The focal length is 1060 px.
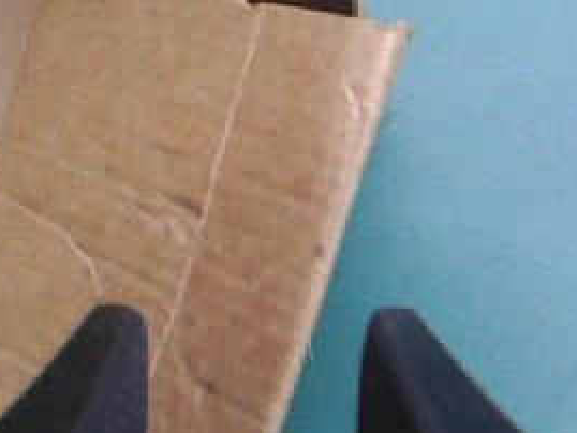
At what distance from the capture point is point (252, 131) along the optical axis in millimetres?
186

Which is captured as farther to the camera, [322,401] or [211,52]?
[322,401]

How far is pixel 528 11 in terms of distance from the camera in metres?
0.298

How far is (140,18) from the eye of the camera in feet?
0.686

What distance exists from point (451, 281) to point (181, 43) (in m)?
0.126

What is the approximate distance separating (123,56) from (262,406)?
0.077 meters

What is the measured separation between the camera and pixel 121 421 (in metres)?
0.103

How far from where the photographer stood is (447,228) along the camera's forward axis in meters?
0.297

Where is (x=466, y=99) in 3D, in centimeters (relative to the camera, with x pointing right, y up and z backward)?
(5.0, 3.3, -29.8)

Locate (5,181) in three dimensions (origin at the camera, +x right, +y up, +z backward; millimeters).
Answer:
(-61, 8, -225)

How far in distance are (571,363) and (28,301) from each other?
0.495 ft

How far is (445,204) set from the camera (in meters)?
0.297

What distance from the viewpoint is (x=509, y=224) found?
0.970 feet

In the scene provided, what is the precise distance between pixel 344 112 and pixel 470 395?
81mm

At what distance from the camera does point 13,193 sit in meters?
0.223

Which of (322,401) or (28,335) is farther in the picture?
(322,401)

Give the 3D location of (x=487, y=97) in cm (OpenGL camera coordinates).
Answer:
(5.6, 3.3, -29.8)

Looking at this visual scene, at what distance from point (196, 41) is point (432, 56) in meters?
0.117

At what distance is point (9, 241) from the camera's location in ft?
0.726

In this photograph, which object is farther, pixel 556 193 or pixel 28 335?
pixel 556 193

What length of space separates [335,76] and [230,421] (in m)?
0.060
